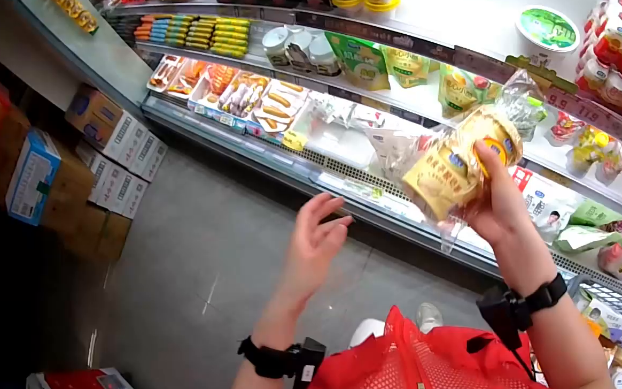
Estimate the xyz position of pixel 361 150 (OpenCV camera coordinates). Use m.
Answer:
(0.182, -0.161, 1.208)

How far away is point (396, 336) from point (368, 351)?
0.07 metres

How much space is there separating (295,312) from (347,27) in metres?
0.56

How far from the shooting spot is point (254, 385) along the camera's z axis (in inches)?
12.91

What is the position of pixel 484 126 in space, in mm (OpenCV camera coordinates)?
(185, -79, 320)

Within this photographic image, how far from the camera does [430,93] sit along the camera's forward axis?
0.84m

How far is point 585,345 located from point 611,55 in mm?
438

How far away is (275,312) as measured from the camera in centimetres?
35.2

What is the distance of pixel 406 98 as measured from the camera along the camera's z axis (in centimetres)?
86.0

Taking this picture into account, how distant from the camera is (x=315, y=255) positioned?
368 millimetres

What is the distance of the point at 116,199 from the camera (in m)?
1.81

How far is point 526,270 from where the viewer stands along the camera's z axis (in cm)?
27.2

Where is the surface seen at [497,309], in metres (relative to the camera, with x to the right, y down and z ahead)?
(0.176, 0.114, 0.269)

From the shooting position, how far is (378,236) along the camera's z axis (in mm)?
1396

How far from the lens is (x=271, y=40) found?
0.95 m

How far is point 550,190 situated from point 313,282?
32.52 inches
